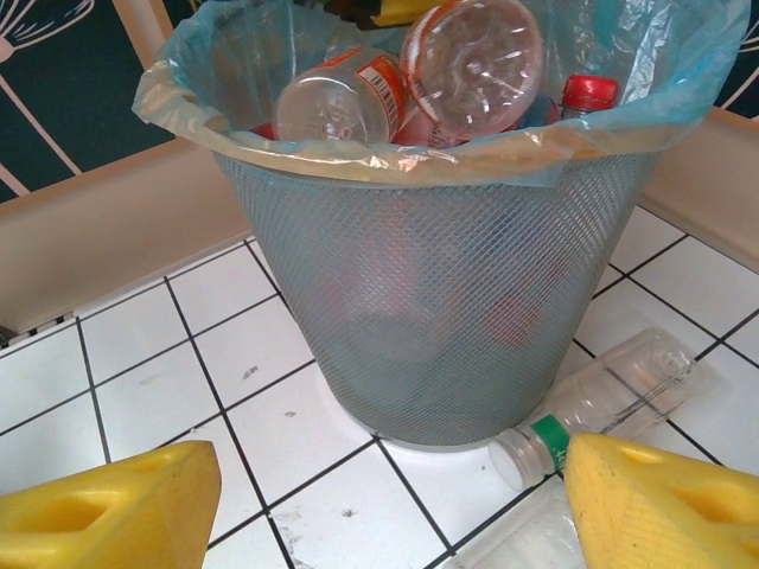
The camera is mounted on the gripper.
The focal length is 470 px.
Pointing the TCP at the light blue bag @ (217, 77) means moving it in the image up.
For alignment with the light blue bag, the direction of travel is left.
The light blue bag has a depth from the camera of 24 cm.
